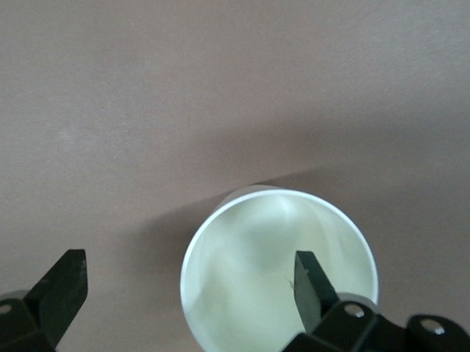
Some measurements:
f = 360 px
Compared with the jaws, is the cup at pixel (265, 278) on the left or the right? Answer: Right.
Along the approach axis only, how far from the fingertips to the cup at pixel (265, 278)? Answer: 4.3 centimeters.
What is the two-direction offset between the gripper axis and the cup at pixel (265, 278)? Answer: Right by 4.1 centimeters / down by 2.6 centimeters.
